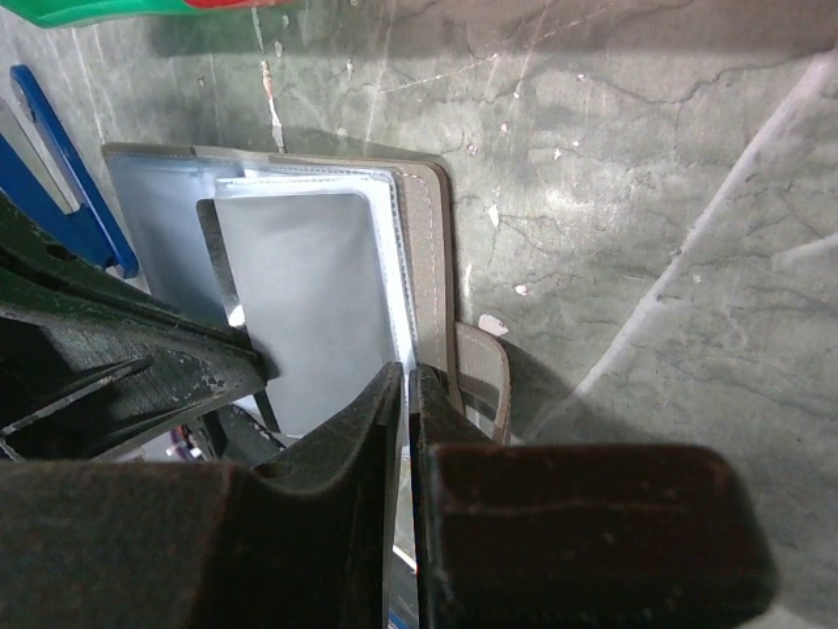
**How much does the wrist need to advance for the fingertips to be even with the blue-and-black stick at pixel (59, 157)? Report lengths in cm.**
Something like 21.1 cm.

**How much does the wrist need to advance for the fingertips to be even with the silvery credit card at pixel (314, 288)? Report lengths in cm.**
Something like 1.9 cm.

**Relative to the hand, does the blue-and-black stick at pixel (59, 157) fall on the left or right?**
Left.

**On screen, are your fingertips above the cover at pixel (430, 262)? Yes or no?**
No.

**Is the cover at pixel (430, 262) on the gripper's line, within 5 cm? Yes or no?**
Yes

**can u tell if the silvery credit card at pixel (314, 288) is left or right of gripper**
Left, no doubt.

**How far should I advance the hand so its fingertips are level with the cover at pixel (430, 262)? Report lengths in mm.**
7 mm in the pointing direction.

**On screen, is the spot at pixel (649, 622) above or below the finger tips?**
The spot at pixel (649, 622) appears below the finger tips in the photo.

